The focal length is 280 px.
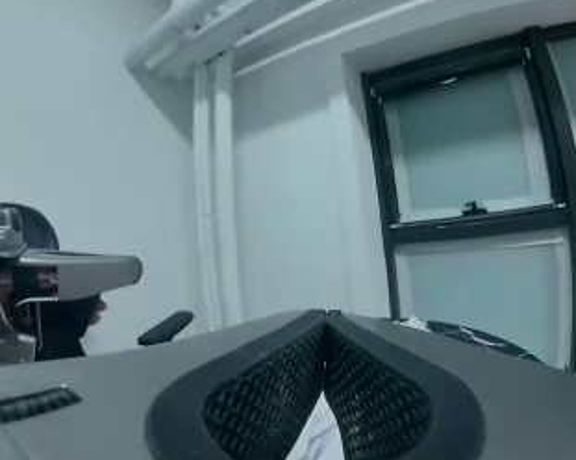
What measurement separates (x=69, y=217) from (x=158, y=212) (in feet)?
1.58

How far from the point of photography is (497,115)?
103.1 centimetres

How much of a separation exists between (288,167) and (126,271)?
3.928 ft

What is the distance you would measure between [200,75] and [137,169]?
631 millimetres

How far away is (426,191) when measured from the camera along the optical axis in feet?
4.26

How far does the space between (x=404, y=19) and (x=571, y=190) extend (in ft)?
3.46

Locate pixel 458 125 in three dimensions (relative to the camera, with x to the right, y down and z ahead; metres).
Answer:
(0.837, -0.489, 1.148)

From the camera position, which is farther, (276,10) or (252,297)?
(252,297)

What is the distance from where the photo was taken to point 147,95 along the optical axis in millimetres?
1475

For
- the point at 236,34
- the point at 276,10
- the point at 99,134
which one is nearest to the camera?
the point at 276,10

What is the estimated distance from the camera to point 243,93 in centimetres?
150.4

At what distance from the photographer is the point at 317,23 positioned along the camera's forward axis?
1.16 meters

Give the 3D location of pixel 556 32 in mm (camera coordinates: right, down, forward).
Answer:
(1243, -853, 727)

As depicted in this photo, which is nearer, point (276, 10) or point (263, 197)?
point (276, 10)

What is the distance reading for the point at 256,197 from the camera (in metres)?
1.50

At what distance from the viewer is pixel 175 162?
1.64 metres

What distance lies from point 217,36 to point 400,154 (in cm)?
112.6

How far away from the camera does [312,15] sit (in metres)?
1.09

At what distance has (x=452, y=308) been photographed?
1.28 meters

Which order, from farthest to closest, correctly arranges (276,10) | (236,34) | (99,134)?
(99,134) → (236,34) → (276,10)

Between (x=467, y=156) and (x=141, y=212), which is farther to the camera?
(x=141, y=212)

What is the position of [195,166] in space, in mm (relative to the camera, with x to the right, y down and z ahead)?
(-494, -323, 1435)

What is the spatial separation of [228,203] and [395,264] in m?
0.90
